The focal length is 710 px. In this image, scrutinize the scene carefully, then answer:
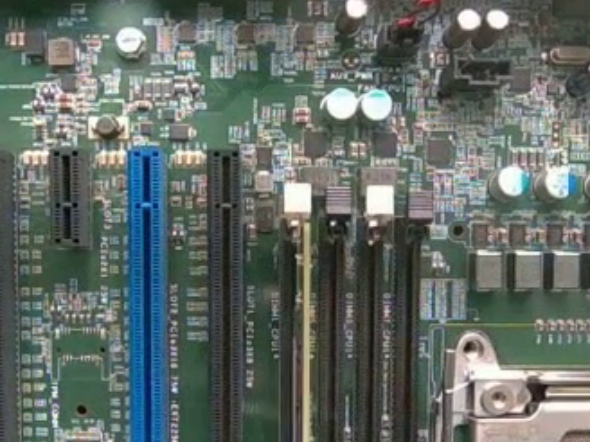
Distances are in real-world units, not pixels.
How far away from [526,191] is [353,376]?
0.226 feet

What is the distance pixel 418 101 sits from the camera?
0.647 ft

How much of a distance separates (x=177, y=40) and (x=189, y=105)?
0.058 feet

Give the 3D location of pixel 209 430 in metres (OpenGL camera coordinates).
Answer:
(-0.023, -0.057, -0.189)

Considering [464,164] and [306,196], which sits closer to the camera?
[306,196]

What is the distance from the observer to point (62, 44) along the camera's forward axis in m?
0.19

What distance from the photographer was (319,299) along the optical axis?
0.19 meters

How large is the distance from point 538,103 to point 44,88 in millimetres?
134

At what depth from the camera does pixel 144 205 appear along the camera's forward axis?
0.18m

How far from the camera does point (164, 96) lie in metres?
0.19

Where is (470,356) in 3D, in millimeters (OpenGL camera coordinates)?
(48, -37, -193)

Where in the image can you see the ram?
(304, 371)

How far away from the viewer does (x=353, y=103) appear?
189mm

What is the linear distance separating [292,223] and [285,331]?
31 mm

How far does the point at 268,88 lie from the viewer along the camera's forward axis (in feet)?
0.64

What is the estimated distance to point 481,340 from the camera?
194 mm
